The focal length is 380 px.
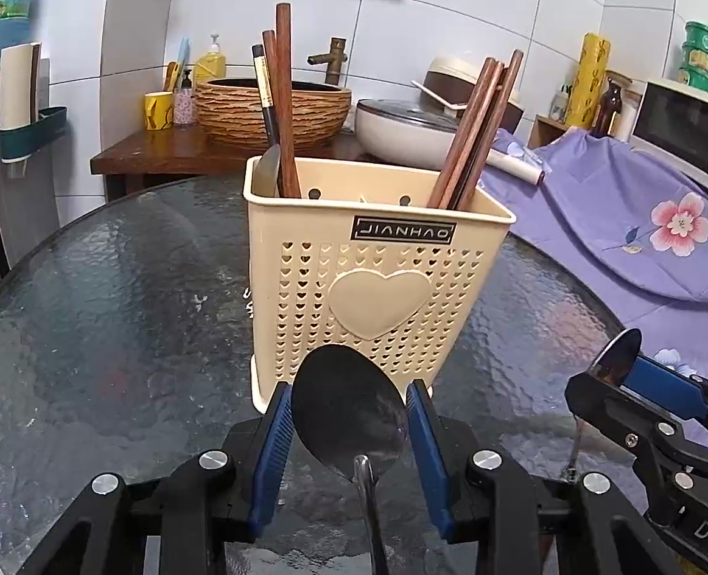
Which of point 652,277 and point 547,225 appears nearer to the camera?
point 652,277

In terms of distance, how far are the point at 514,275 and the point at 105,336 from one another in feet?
1.593

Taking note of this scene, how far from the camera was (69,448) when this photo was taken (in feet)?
0.588

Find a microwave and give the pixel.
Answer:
(701,123)

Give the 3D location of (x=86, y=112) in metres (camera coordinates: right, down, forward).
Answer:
(-0.620, -0.411, 0.632)

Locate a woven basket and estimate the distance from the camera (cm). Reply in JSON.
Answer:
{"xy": [318, 112], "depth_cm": 74.0}

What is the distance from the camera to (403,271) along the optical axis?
0.627 feet

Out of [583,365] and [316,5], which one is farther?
[316,5]

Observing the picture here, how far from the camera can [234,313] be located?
0.325 meters

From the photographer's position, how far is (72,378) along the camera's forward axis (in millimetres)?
224

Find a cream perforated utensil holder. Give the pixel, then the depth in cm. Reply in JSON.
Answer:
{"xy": [374, 285], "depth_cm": 19.1}

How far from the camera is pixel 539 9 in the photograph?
2.987 ft

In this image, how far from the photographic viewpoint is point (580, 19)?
91.9cm

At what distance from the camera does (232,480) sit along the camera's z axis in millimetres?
72

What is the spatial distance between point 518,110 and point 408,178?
94.3 centimetres

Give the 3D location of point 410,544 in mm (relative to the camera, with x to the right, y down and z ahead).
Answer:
(34, 151, 180)

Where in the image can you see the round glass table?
[111, 321]

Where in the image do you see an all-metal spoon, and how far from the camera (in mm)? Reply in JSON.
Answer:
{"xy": [346, 408], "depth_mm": 124}

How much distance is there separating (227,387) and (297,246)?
5.66 inches

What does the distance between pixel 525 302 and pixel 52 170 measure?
1.062m

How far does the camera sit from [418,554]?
0.573 feet

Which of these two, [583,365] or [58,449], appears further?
[583,365]
